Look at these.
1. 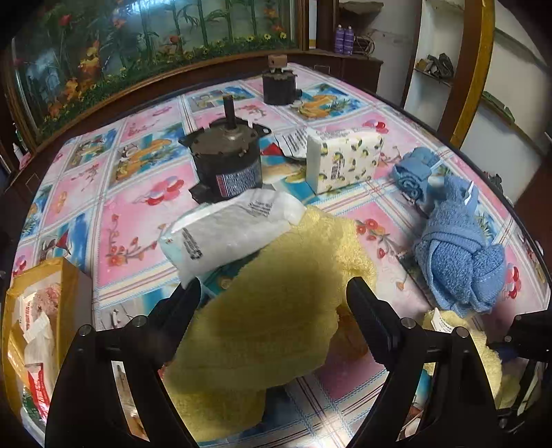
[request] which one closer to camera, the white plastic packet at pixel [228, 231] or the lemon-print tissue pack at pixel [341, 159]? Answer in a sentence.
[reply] Comparing the white plastic packet at pixel [228, 231] and the lemon-print tissue pack at pixel [341, 159], the smaller distance from the camera belongs to the white plastic packet.
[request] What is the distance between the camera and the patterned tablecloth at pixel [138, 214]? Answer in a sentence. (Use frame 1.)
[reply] The z-distance from the camera to the patterned tablecloth at pixel [138, 214] is 18 cm.
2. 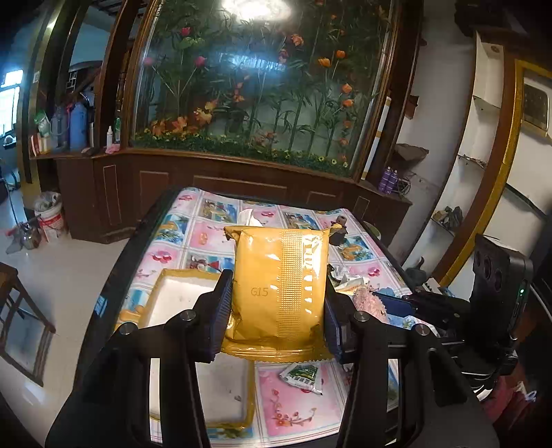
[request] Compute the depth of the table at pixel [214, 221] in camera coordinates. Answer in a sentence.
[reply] The z-distance from the camera to the table at pixel [214, 221] is 63 cm.
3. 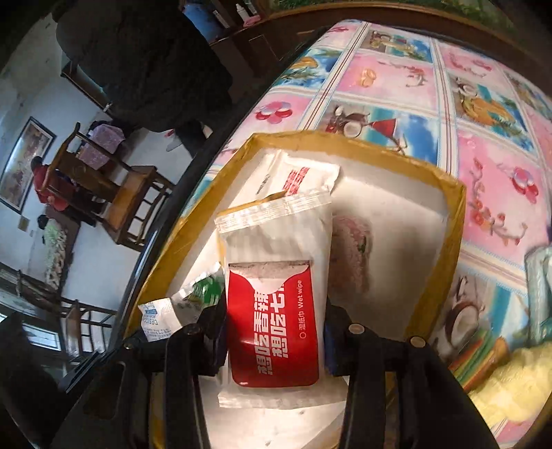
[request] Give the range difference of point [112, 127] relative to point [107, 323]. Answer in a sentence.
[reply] With point [107, 323] set to zero depth, point [112, 127] sits at 81 cm.
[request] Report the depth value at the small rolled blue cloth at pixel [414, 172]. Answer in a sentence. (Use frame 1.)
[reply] Seen from the camera, the small rolled blue cloth at pixel [414, 172] lies at a depth of 17 cm.
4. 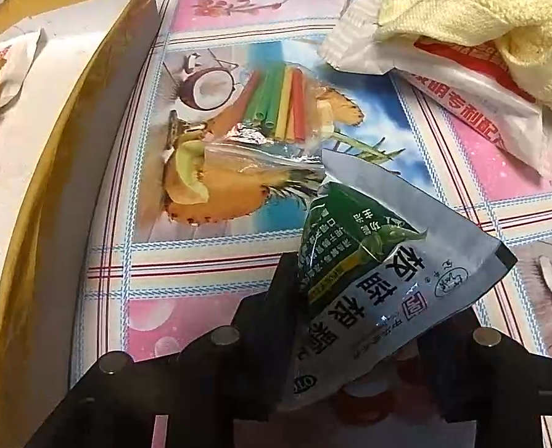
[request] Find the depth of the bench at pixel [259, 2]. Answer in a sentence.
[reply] In this image, the depth of the bench at pixel [259, 2] is roughly 22 cm.
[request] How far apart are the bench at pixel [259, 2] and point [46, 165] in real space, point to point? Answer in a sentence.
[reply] The real-world distance between the bench at pixel [259, 2] and point [46, 165] is approximately 18 cm.
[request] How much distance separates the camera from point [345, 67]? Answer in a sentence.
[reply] The camera is separated from point [345, 67] by 16 cm.
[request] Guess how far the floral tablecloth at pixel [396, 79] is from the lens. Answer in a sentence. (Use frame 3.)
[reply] The distance from the camera to the floral tablecloth at pixel [396, 79] comes out to 18 cm.
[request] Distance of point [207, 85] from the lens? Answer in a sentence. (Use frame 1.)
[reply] Point [207, 85] is at a depth of 43 cm.
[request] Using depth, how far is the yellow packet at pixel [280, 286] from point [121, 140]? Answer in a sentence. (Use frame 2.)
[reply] The straight-line distance between the yellow packet at pixel [280, 286] and point [121, 140] is 154 cm.
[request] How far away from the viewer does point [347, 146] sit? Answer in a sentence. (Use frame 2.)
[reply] The z-distance from the camera to point [347, 146] is 151 cm.
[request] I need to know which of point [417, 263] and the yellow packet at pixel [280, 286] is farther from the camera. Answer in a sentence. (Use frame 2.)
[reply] Of point [417, 263] and the yellow packet at pixel [280, 286], the more distant from the viewpoint is point [417, 263].
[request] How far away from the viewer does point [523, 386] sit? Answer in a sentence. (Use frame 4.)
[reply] From the lens, point [523, 386] is about 6 cm away.
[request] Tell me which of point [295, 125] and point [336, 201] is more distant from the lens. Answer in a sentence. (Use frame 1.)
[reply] Between point [295, 125] and point [336, 201], the greater distance from the camera belongs to point [295, 125].
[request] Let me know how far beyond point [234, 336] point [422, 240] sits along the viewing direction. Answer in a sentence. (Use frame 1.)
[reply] The extra depth of point [422, 240] over point [234, 336] is 4 cm.
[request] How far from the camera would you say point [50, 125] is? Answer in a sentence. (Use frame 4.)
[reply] Measured from the camera, point [50, 125] is 17 cm away.
